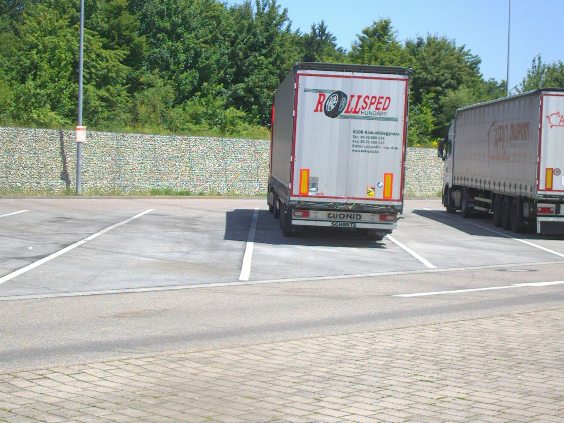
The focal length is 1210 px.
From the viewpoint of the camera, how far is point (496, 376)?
29.2 feet

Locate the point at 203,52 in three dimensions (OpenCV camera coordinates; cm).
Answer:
(-373, -752, 5754)

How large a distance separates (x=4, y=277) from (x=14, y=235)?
8066 millimetres

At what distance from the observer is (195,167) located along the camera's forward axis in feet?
173

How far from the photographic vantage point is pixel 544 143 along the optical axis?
3236cm

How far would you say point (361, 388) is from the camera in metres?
8.29

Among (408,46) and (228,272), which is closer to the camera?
(228,272)

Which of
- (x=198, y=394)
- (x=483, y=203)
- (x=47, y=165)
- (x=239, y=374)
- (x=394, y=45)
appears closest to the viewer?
(x=198, y=394)

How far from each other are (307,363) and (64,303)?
257 inches

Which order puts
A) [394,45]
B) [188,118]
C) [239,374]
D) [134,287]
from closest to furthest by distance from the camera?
[239,374] → [134,287] → [188,118] → [394,45]

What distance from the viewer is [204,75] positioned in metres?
56.9

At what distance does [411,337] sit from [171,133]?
42.2 m

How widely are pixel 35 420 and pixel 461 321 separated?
240 inches

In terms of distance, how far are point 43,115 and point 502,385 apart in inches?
1705

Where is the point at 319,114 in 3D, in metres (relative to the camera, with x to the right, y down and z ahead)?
(0.83, -2.12, 26.55)

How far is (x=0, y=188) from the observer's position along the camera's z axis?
4562 centimetres

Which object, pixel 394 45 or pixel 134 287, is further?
pixel 394 45

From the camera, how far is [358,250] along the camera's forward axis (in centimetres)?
2613

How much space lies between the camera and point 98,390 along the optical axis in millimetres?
7980

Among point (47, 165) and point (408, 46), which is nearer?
point (47, 165)

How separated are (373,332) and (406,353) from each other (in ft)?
6.58

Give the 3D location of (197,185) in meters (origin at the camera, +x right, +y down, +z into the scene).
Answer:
(-3.67, -1.14, 52.69)

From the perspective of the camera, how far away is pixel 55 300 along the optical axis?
15.5 metres
